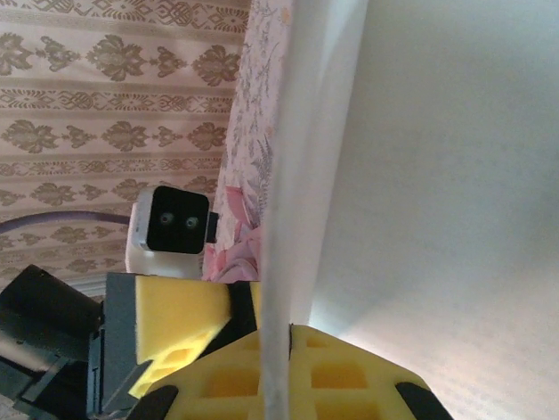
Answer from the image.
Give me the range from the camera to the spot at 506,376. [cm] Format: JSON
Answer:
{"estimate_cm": 15.1}
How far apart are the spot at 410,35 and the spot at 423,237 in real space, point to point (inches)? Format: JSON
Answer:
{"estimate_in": 4.4}
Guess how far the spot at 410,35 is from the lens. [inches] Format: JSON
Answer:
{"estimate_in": 7.4}
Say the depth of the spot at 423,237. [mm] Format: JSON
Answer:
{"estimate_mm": 191}
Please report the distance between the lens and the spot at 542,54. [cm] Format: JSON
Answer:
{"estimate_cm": 13.0}
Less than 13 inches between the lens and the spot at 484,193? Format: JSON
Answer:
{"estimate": true}
